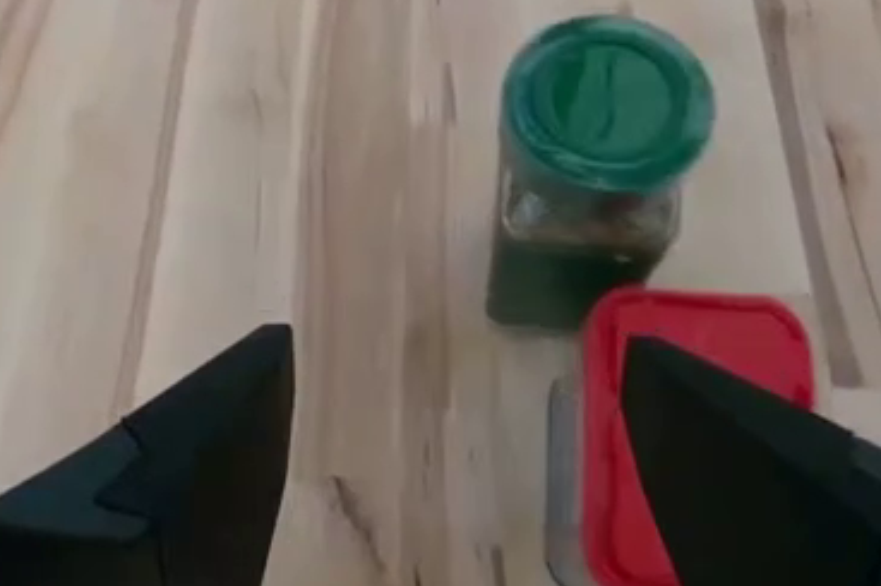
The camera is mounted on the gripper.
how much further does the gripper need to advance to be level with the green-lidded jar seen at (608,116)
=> 67 millimetres.
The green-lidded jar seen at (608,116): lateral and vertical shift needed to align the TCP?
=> 36 millimetres right, 21 millimetres up.
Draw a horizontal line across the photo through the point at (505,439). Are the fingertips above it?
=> Yes.
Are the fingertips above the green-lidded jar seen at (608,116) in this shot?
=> No.
